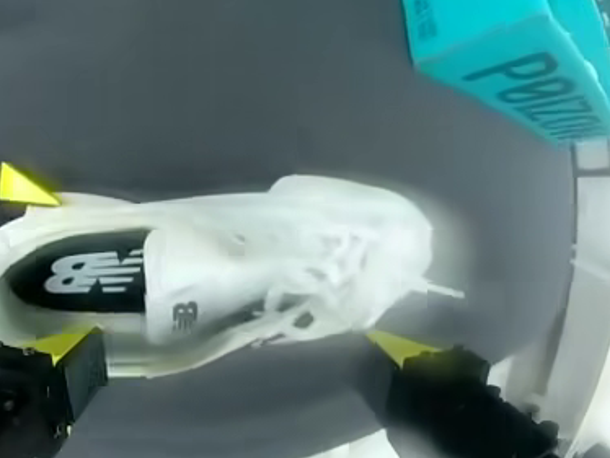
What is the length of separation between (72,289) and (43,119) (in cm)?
11.2

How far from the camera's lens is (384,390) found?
9.1 centimetres

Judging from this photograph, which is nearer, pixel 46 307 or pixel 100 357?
pixel 100 357

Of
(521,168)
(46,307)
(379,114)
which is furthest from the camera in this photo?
(521,168)

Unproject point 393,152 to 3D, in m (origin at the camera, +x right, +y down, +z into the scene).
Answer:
(0.079, -0.065, 0.290)

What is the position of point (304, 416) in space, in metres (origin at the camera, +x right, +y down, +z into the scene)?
(0.006, 0.163, 0.270)

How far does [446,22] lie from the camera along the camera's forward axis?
247 mm

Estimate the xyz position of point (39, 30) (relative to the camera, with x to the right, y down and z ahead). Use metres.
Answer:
(-0.172, -0.136, 0.151)

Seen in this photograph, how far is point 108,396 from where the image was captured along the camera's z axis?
0.633 ft

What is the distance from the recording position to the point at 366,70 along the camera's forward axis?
10.74 inches

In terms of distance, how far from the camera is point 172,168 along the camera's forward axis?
206 mm

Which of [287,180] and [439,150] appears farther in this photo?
[439,150]

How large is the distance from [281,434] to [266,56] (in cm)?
30.6

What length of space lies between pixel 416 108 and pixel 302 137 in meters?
0.131

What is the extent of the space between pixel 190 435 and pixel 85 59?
0.938 ft

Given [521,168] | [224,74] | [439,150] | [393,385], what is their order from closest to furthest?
[393,385] < [224,74] < [439,150] < [521,168]

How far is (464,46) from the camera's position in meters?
0.243

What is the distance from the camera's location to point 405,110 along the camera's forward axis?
0.295 m

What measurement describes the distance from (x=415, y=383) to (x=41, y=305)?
17.4 cm

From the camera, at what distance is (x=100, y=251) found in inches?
5.60

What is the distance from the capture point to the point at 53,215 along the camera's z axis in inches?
4.34

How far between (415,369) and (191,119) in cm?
19.6

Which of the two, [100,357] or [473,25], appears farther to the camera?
[473,25]
